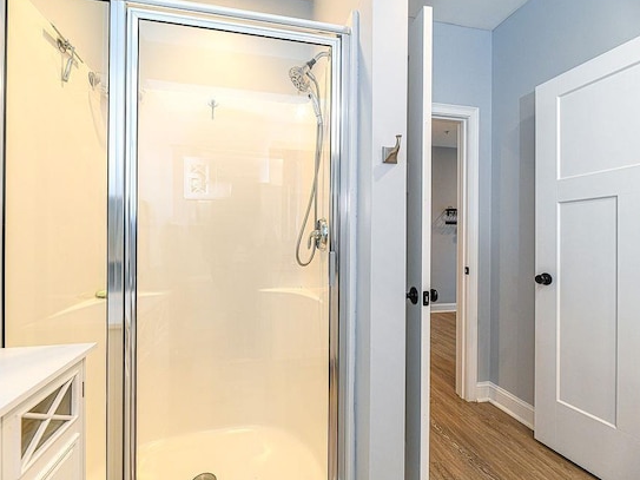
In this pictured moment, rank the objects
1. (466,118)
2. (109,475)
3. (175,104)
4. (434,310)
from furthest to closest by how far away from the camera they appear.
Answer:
(434,310)
(466,118)
(175,104)
(109,475)

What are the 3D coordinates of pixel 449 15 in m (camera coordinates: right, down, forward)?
(0.87, -1.52, 2.26)

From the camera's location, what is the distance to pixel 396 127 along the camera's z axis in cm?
129

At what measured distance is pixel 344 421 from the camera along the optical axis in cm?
141

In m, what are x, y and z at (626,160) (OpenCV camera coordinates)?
(1.42, -0.37, 1.58)

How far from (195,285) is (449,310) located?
15.7 feet

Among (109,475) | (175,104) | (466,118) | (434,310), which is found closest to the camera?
(109,475)

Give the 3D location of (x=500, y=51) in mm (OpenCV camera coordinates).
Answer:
(1280, -1343, 2387)

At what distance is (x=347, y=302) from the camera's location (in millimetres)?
1418

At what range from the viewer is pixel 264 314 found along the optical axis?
5.99 feet

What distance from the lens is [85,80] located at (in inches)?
51.6

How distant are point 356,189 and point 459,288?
1.54 m

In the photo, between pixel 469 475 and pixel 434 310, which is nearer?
pixel 469 475

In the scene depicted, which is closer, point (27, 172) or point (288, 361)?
point (27, 172)

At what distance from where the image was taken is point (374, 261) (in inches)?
49.9

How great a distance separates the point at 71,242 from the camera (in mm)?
1297

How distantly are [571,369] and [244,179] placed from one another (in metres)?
2.01

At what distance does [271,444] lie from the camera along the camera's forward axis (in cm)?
168

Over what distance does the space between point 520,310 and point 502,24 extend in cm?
199

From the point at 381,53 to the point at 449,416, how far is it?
2196mm

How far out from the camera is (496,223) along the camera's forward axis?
2423 mm

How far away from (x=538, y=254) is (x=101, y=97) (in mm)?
2341

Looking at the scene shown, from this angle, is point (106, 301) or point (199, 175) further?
point (199, 175)
